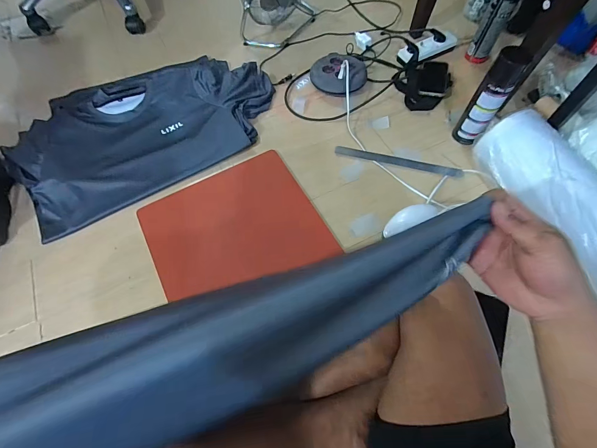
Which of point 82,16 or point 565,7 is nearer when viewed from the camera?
point 565,7

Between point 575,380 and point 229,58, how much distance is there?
1115mm

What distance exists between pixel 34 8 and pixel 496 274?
1592 millimetres

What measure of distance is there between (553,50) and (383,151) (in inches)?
29.46

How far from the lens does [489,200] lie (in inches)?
11.98

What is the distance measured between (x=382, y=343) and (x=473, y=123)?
595 mm

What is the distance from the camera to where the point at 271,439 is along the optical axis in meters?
0.447

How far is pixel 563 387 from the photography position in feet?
0.979

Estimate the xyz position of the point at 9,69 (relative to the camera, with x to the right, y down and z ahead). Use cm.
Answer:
(-96.0, -51.3, 101.1)

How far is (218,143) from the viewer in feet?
2.712

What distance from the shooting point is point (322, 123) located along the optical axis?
2.833ft

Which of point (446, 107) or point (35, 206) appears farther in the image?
point (446, 107)

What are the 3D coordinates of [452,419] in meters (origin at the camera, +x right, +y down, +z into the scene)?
(0.204, 0.260, 0.405)

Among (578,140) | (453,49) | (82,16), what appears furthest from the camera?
(82,16)

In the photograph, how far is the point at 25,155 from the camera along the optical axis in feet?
2.580

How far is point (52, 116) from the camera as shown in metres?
0.871

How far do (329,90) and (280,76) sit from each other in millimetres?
181

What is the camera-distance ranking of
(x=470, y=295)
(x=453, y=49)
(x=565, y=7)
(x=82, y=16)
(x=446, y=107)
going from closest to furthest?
(x=470, y=295), (x=565, y=7), (x=446, y=107), (x=453, y=49), (x=82, y=16)

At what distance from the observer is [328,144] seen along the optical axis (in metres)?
0.835

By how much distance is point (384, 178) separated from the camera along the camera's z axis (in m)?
0.777

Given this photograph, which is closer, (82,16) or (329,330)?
(329,330)

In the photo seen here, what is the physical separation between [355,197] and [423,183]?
17.8cm

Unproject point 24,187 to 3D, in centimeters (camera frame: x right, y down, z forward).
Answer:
(-70.1, -9.4, 78.0)
